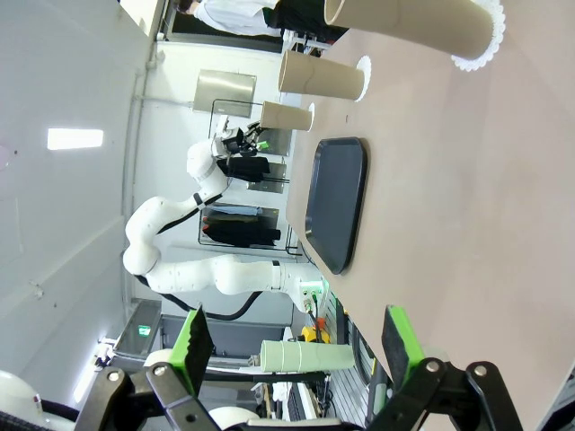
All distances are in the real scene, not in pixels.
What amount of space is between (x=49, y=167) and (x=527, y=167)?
298.9 cm

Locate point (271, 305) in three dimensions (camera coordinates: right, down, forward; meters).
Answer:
(-0.312, 1.247, 4.836)

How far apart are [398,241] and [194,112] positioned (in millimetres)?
4520

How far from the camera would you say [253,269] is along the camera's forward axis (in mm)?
1099

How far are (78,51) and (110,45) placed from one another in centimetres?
75.9

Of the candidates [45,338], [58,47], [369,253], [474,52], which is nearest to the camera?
[474,52]

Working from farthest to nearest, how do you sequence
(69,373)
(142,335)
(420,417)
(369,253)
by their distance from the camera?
(142,335) > (69,373) > (369,253) > (420,417)

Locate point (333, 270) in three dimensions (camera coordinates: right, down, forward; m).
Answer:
(0.080, 0.091, 0.622)

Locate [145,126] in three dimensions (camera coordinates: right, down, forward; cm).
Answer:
(-213.2, -142.0, 428.5)

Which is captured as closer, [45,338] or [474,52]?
[474,52]

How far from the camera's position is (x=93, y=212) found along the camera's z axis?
10.517 ft

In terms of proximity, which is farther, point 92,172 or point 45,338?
point 92,172

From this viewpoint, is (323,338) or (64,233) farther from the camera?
(64,233)

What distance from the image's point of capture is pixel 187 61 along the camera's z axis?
4.260 meters

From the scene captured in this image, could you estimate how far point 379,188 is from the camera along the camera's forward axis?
19.44 inches

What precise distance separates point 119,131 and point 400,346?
439.3 centimetres

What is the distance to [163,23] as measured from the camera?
13.715 feet

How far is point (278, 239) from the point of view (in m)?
4.558

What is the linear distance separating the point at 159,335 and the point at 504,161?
16.064 ft

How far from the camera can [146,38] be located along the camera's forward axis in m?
3.894

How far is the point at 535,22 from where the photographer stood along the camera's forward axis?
183 mm

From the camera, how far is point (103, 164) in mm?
3337

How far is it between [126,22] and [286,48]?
79.44 inches
